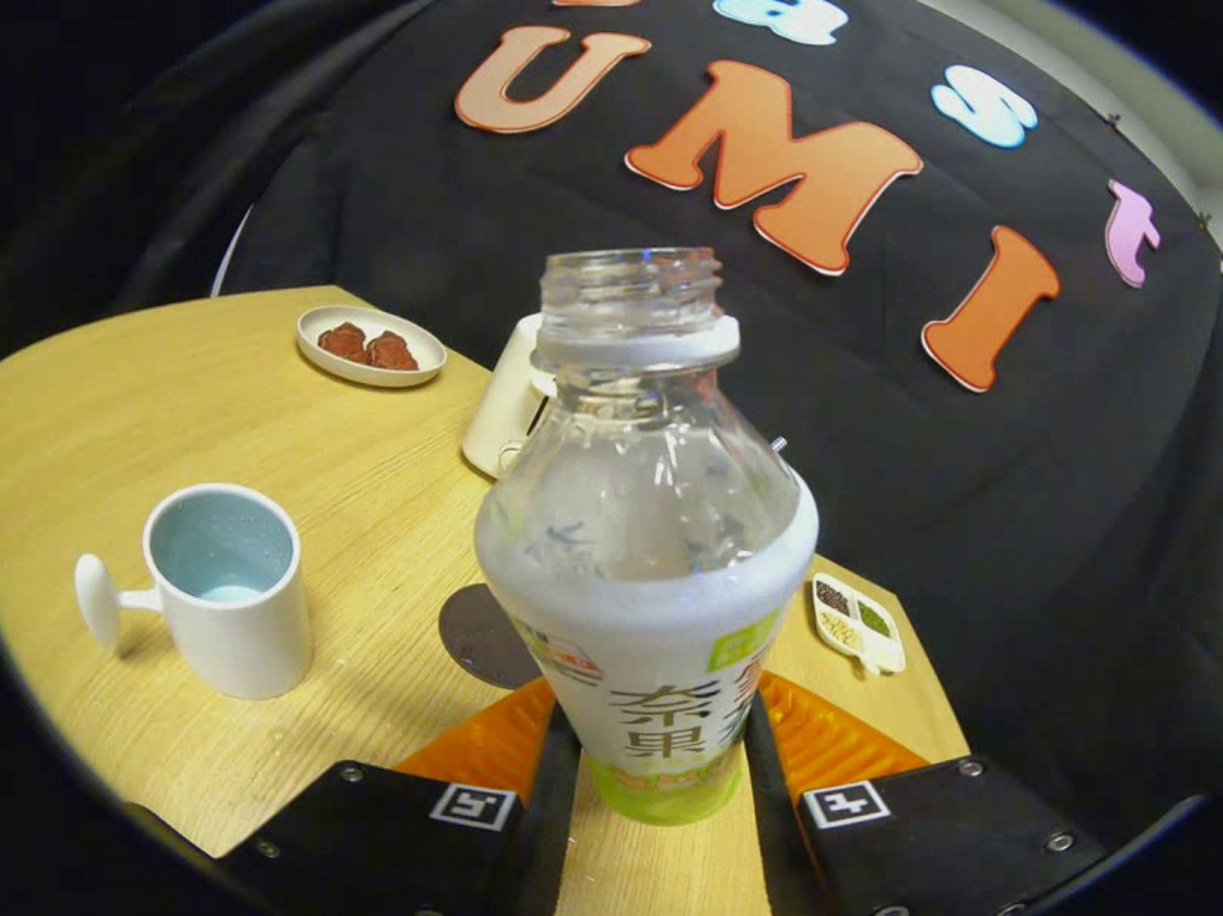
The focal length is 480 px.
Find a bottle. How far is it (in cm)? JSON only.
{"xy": [650, 560], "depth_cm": 6.7}
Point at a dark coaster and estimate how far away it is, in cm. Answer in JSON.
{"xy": [482, 639], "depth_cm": 28.4}
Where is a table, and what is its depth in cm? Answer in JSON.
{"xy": [324, 486], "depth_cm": 31.7}
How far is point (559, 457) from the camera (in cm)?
7.4
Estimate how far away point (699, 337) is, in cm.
6.8
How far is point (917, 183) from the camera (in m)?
0.489
